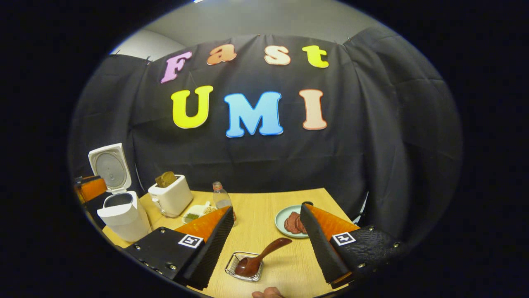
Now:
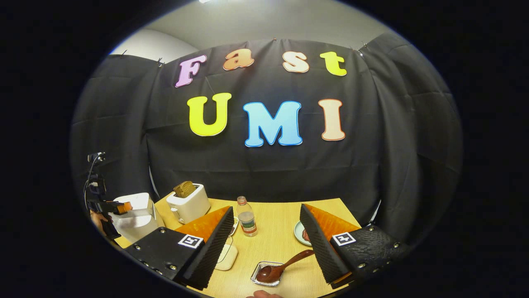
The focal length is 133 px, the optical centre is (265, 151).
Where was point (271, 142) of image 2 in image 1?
[252, 132]
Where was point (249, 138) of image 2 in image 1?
[229, 128]
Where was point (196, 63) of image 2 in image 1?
[182, 59]
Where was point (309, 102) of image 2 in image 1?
[289, 93]
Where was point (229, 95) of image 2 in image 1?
[211, 88]
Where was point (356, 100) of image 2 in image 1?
[338, 91]
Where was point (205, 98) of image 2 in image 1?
[188, 92]
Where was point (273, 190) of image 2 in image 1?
[255, 181]
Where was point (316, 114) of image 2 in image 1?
[297, 104]
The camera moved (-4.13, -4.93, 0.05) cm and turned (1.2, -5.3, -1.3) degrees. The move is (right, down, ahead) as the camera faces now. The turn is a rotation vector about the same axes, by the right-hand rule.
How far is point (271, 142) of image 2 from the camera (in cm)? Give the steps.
Same point in image 1: (252, 132)
Lens distortion: small
With the camera's turn undone = (252, 132) rotated by (-1.2, 5.3, 1.3) degrees = (265, 135)
Shift in y = 135 - 142 = -7 px, too small to triangulate
Estimated depth: about 74.3 cm
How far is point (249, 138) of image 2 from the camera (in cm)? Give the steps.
Same point in image 1: (229, 128)
Lens distortion: small
With the camera's turn undone = (229, 128) rotated by (-1.2, 5.3, 1.3) degrees = (242, 131)
Shift in x = 242 - 249 = -7 px, too small to triangulate
Estimated depth: about 75.0 cm
